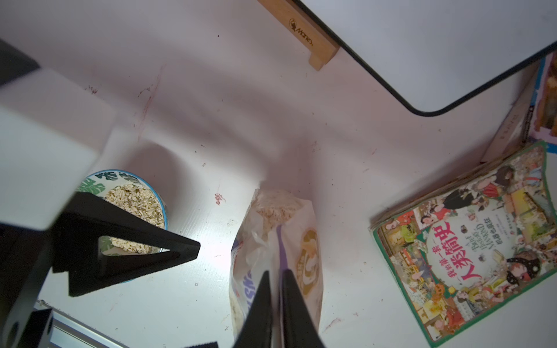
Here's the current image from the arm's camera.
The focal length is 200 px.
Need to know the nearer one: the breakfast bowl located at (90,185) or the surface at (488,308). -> breakfast bowl located at (90,185)
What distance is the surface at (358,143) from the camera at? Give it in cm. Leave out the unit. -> 27.8
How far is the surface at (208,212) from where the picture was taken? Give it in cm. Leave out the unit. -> 27.7
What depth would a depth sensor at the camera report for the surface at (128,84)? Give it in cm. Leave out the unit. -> 27.7
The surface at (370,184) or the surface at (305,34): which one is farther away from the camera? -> surface at (370,184)
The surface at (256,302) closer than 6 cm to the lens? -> No.
